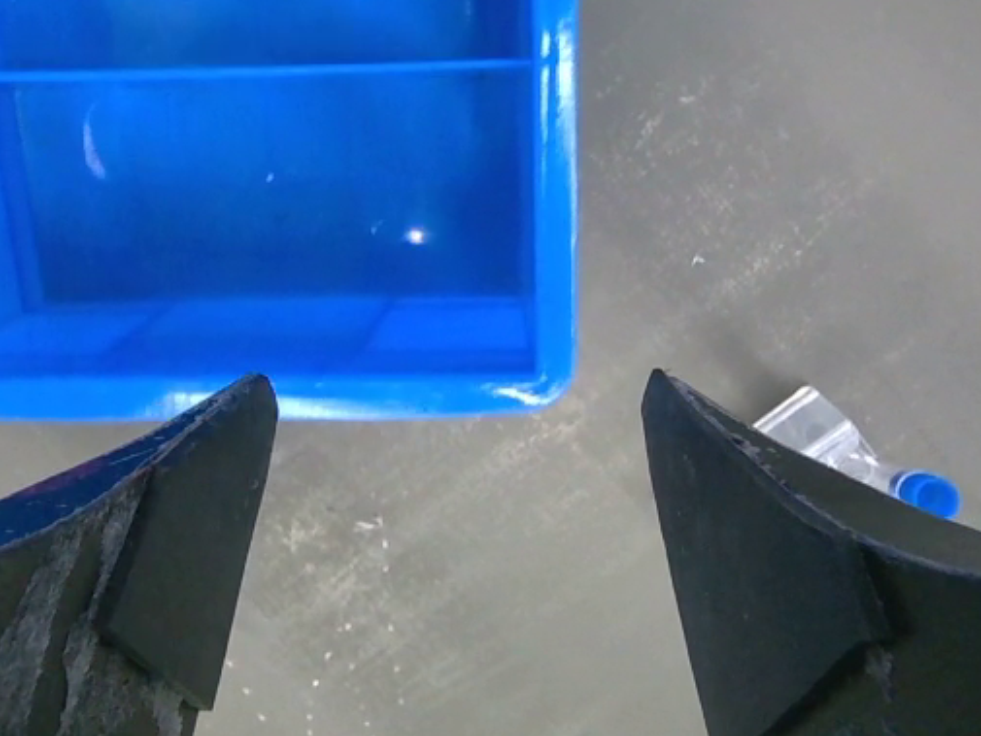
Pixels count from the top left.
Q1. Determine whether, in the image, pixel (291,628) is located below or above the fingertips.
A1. In the image, pixel (291,628) is below the fingertips.

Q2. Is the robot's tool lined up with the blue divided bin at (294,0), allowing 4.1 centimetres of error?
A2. nope

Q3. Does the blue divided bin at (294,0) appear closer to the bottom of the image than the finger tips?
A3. Nope.

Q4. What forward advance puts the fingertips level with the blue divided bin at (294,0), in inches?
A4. Only counting the approach direction, the blue divided bin at (294,0) is forward of the fingertip plane by 6.4 inches.

